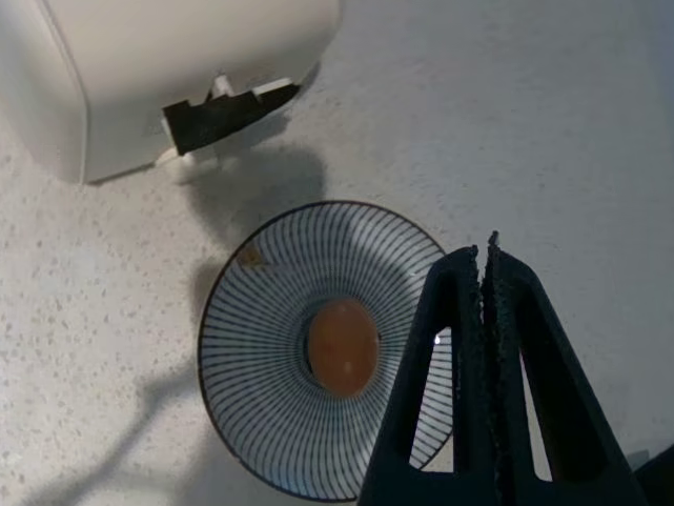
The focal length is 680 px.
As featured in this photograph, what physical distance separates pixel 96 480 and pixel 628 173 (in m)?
0.464

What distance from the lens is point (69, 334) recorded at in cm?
38.3

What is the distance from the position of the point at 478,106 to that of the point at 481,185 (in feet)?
0.193

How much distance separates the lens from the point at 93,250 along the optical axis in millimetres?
391

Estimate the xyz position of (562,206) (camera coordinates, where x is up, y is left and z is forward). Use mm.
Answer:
(37, -180, 528)

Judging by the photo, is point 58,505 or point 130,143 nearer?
point 130,143

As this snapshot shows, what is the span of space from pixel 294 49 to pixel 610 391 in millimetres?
400

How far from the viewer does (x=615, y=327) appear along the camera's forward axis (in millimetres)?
541

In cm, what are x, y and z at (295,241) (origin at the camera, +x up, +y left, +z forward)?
(0.7, 2.4, 42.4)

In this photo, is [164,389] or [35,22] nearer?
[35,22]

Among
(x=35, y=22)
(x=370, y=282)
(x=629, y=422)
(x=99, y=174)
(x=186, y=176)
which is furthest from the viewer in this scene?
(x=629, y=422)

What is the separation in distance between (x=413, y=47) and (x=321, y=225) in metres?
0.154

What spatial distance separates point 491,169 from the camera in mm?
503

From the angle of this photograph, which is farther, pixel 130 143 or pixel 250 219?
pixel 250 219

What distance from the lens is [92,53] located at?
0.791ft

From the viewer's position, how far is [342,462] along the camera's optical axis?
423 mm

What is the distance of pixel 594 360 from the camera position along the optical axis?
52.8cm

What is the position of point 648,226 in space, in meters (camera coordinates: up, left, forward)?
(0.024, -0.270, 0.564)

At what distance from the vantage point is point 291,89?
0.944 ft

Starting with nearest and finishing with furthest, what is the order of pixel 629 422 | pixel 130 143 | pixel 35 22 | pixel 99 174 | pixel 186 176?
pixel 35 22 → pixel 130 143 → pixel 99 174 → pixel 186 176 → pixel 629 422

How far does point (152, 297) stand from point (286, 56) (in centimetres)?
18.0

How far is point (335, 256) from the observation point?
0.437 metres

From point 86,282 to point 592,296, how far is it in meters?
0.375
